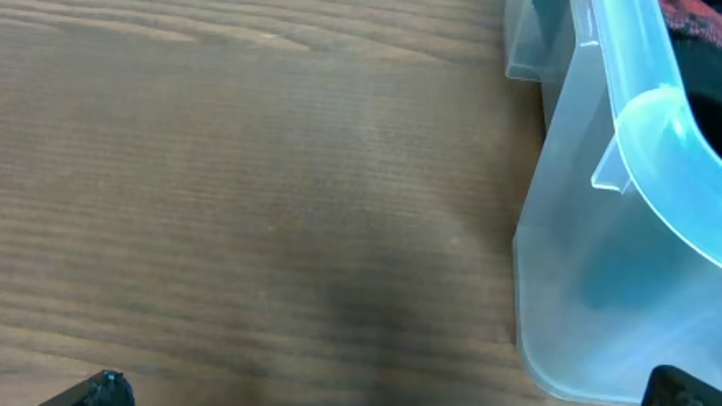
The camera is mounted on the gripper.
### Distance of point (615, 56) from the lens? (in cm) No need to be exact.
10 centimetres

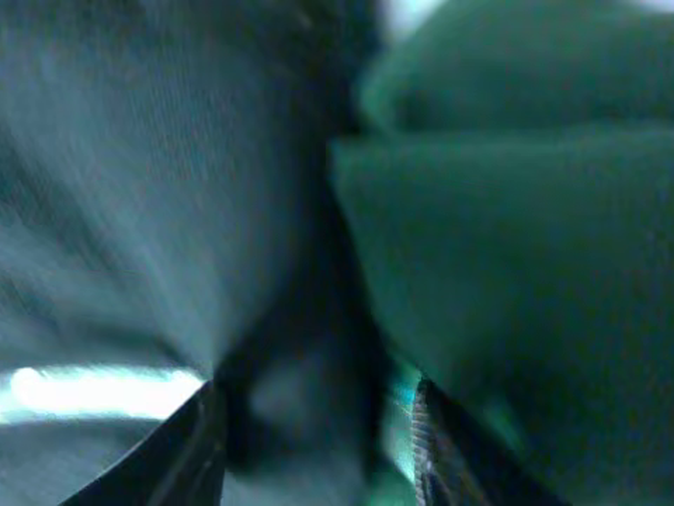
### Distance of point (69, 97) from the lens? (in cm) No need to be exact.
10 centimetres

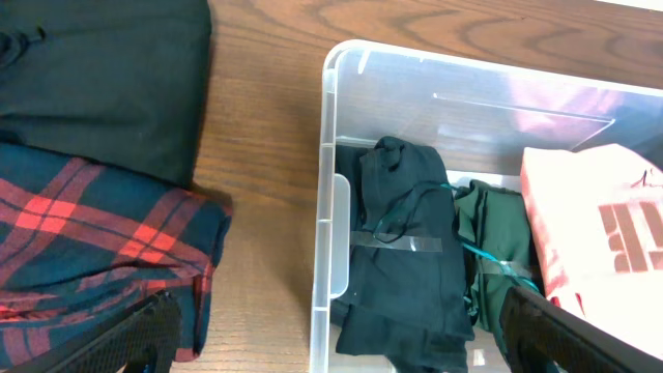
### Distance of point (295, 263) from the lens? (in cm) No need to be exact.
32 centimetres

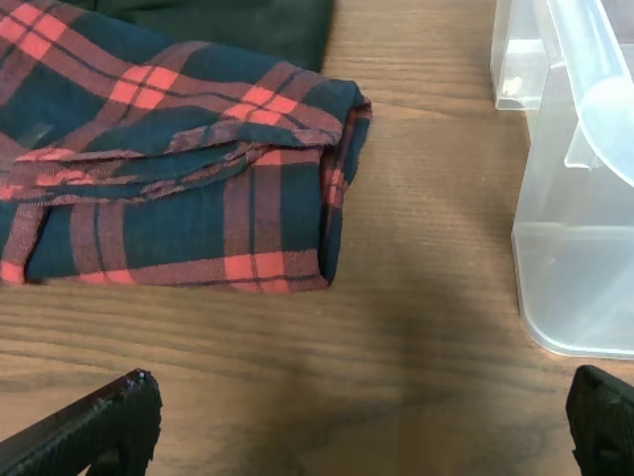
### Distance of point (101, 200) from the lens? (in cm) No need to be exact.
22 centimetres

